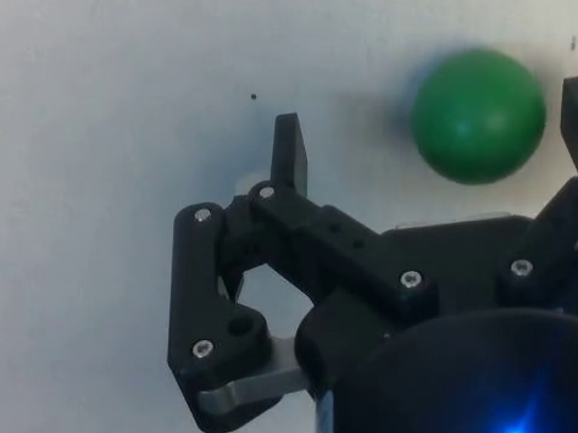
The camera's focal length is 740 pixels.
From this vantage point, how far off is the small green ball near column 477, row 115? approximately 23.0 centimetres
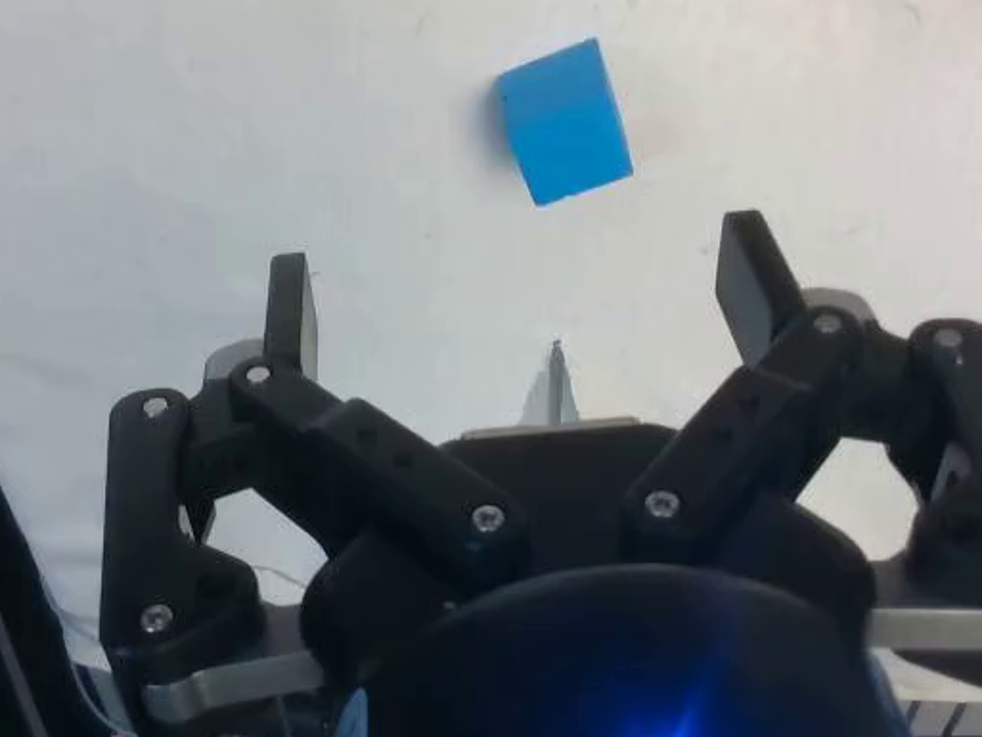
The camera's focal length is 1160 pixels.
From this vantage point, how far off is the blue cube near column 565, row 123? approximately 53.9 centimetres
